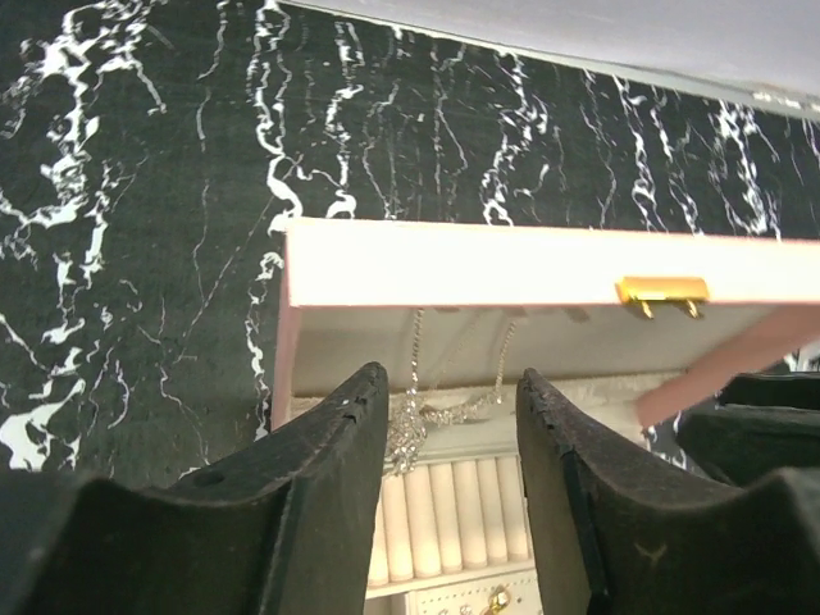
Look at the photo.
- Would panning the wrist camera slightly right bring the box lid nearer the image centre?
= yes
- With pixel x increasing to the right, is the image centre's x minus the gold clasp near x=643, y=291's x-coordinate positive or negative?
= negative
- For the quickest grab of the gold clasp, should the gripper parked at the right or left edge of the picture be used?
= right
